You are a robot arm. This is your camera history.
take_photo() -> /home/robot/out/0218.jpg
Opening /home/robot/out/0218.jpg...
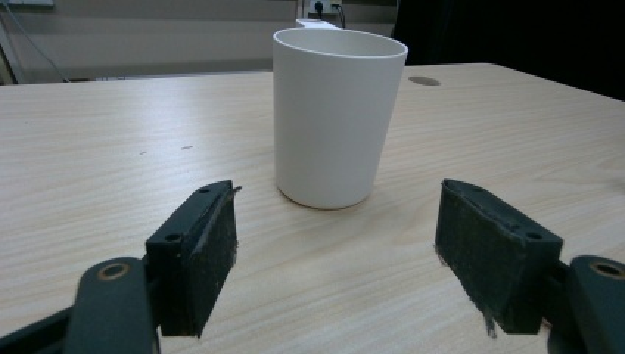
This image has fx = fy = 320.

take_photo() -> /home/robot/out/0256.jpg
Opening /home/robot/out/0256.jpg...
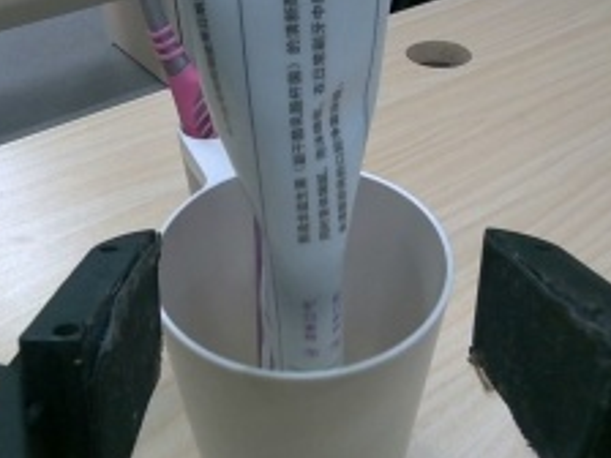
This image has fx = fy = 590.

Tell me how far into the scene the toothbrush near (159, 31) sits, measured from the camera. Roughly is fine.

~17 centimetres.

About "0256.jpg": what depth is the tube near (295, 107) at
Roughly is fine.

~10 centimetres.

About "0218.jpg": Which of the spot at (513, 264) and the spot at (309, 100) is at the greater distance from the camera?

The spot at (309, 100).

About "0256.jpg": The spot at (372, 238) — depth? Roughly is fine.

~18 centimetres.

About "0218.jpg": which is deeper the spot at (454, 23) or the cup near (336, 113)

The spot at (454, 23).

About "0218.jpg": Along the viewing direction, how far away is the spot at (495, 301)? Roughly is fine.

~8 centimetres.

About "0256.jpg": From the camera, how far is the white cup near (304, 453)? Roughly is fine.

~15 centimetres.

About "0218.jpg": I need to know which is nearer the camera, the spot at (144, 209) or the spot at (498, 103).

The spot at (144, 209).

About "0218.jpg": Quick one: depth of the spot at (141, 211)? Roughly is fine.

~19 centimetres.

